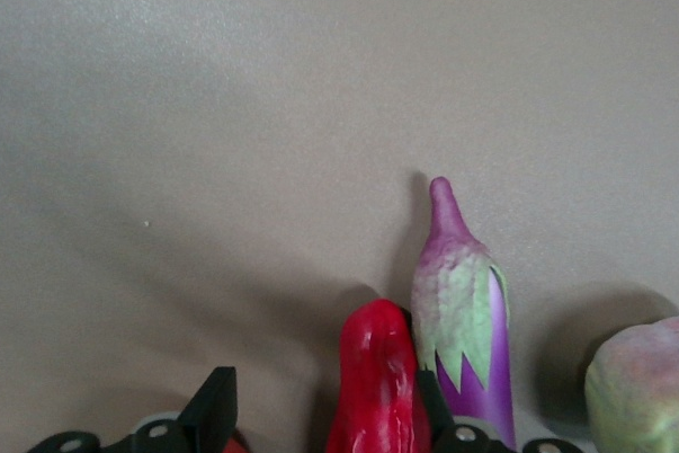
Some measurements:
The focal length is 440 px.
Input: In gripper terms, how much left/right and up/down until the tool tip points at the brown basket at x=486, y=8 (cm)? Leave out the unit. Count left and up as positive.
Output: Not in view.
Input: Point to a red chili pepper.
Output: x=376, y=416
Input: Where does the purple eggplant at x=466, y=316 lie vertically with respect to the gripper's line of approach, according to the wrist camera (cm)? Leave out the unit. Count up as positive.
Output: 3.6
